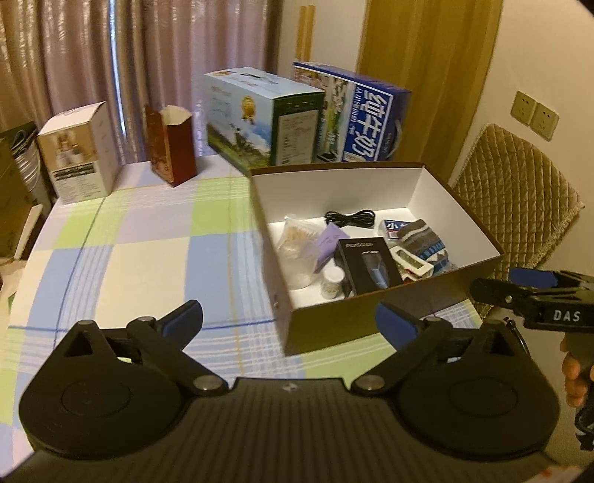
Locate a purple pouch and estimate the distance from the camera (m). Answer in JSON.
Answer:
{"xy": [330, 242], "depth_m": 0.449}

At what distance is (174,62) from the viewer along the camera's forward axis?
3.519ft

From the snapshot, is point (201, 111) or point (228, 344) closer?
point (228, 344)

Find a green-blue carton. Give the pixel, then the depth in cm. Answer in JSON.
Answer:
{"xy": [260, 119], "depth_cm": 46.6}

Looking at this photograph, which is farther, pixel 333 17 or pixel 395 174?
pixel 333 17

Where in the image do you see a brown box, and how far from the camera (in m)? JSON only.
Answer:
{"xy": [353, 312], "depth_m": 0.282}

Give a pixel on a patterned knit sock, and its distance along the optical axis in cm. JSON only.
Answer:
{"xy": [423, 238], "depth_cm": 42.3}

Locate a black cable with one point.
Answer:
(349, 217)

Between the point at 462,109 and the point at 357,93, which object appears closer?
the point at 357,93

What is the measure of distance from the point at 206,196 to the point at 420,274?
42.1cm

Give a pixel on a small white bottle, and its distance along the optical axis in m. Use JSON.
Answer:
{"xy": [332, 282], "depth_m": 0.366}

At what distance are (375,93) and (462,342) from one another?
0.532 metres

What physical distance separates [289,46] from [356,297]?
1139mm

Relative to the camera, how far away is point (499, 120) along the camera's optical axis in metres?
0.665

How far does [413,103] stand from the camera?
0.679 m

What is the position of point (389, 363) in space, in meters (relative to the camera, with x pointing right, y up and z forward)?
(0.027, -0.035, 0.068)

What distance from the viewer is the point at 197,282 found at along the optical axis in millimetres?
397

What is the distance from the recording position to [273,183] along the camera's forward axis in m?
0.435

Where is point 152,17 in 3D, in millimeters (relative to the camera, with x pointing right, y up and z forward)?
(-642, 1008, 853)

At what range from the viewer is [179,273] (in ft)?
1.322

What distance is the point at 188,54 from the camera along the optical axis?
1.045 metres

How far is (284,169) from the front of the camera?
16.68 inches

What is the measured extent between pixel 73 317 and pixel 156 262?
17.2 centimetres
